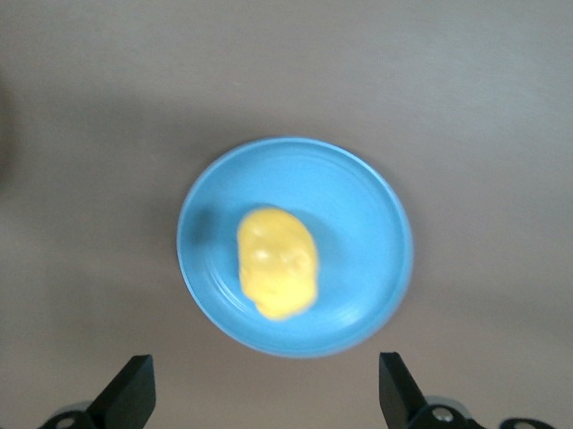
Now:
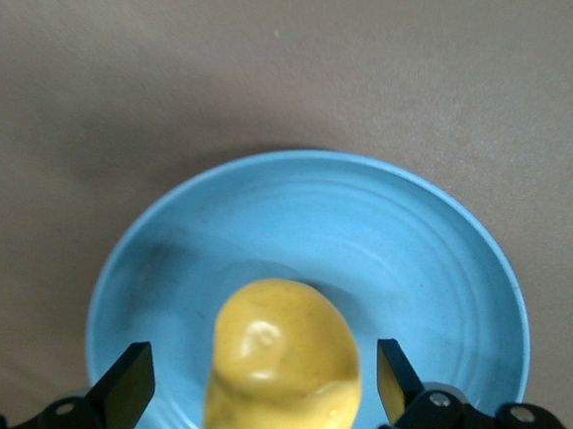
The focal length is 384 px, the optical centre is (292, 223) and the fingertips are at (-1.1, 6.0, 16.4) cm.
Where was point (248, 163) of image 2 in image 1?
[238, 152]
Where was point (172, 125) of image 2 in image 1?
[195, 140]
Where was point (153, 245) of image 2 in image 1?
[201, 207]
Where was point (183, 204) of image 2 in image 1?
[211, 182]
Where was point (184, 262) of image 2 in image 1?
[219, 213]
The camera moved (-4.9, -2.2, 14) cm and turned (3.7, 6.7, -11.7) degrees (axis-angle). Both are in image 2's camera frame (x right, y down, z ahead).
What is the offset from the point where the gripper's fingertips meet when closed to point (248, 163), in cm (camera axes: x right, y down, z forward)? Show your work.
Match in image 1: (238, 152)
Lens distortion: small
With the camera's turn undone = (238, 152) rotated by (-3.7, -6.7, 11.7) degrees = (206, 162)
Disparity in x = 206 - 248 = -42 px
Pixels from centre = 206 - 292 = -86 px
Depth = (focal length · move right - pixels from centre · move ahead) / disparity = (384 · (-4.9) - (-86) · 14) / (-42) = (-1881.6 - (-1204)) / (-42) = -677.6 / (-42) = 16.1 cm
Right of the camera = (x - centre x) · depth / focal length = (248 - 292) · 16.1 / 384 = -1.8 cm
Down from the camera = (y - centre y) · depth / focal length = (163 - 223) · 16.1 / 384 = -2.5 cm
Offset = (right, down, depth) - fingertips = (-1.8, -2.5, 16.1) - (-1.1, 6.0, 16.4) = (-0.7, -8.5, -0.3) cm
Between the fingers? no
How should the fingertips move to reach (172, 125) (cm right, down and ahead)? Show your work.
Match in image 1: (195, 140)
Lens distortion: small, but the point shifts too little to triangulate reliably
Estimated depth ≈ 17.4 cm
Right of the camera = (x - centre x) · depth / focal length = (172 - 292) · 17.4 / 384 = -5.4 cm
Down from the camera = (y - centre y) · depth / focal length = (125 - 223) · 17.4 / 384 = -4.4 cm
Offset = (right, down, depth) - fingertips = (-5.4, -4.4, 17.4) - (-1.1, 6.0, 16.4) = (-4.3, -10.4, 1.0) cm
Between the fingers? no
